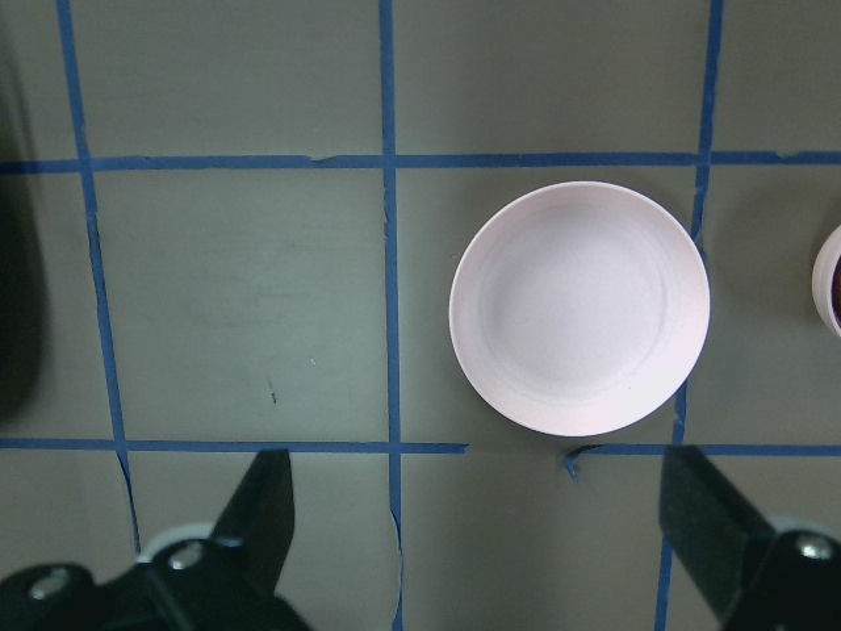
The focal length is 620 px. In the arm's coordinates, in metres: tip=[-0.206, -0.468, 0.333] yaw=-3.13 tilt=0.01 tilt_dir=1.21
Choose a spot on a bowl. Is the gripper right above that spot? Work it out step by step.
Bowl: at (580, 295)
Going straight down, the gripper lands at: (457, 277)
Offset right in the image ≈ 0.097 m
Offset up in the image ≈ -0.019 m
Image right, in the arm's axes = (cos(yaw), sin(yaw)) = (cos(-3.13), sin(-3.13)) = (-1.000, -0.012)
Image up, in the arm's axes = (-sin(yaw), cos(yaw)) = (0.012, -1.000)
Move = offset right × image right + offset up × image up = 0.097 × (-1.000, -0.012) + (-0.019) × (0.012, -1.000) = (-0.097, 0.018) m
Target = tip + move = (-0.206, -0.468) + (-0.097, 0.018) = (-0.303, -0.450) m
Length of the move = √((-0.097)² + 0.018²) = 0.099 m
Lined up (within 0.02 m)? 0.099 ≥ 0.02, so no
